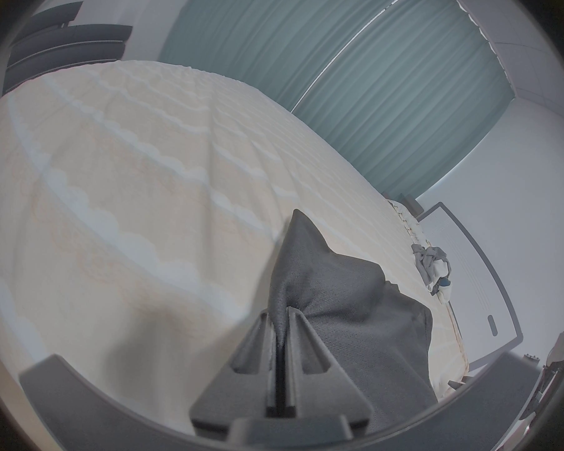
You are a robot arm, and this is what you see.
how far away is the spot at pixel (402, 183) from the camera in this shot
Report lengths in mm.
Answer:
From where the picture was taken, the spot at pixel (402, 183) is about 1560 mm away.
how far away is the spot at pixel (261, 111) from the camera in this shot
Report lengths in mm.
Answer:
From where the picture was taken, the spot at pixel (261, 111) is about 463 mm away.
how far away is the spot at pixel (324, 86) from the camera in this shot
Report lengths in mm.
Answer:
From where the picture was taken, the spot at pixel (324, 86) is about 1128 mm away.
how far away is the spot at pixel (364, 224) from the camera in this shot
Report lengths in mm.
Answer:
From where the picture was taken, the spot at pixel (364, 224) is about 366 mm away.
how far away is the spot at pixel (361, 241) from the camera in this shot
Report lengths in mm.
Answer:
From where the picture was taken, the spot at pixel (361, 241) is about 284 mm away.
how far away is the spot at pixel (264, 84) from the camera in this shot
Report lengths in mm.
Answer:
From where the picture was taken, the spot at pixel (264, 84) is about 1182 mm away.
